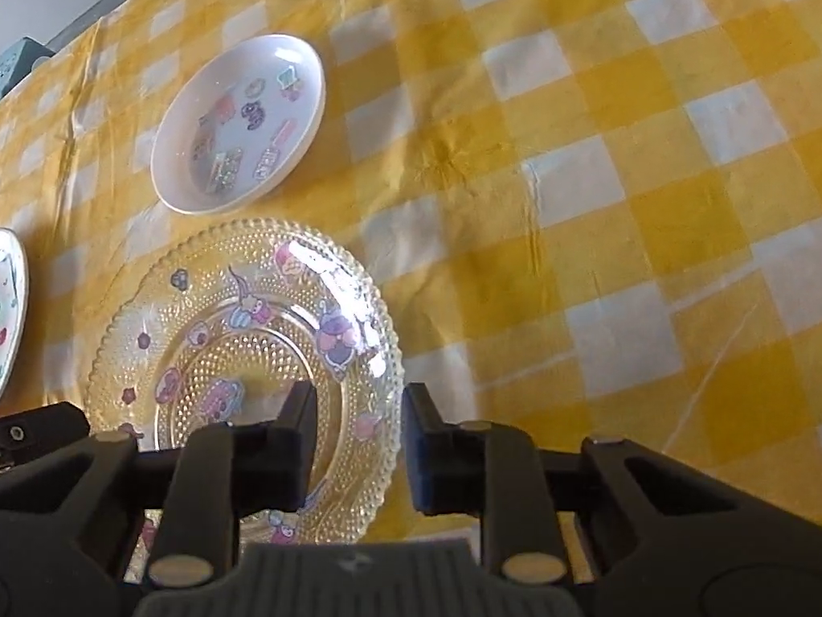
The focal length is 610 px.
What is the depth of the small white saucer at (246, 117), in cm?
28.1
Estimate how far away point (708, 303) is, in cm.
16.0
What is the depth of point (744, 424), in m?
0.142
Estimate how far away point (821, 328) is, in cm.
13.9
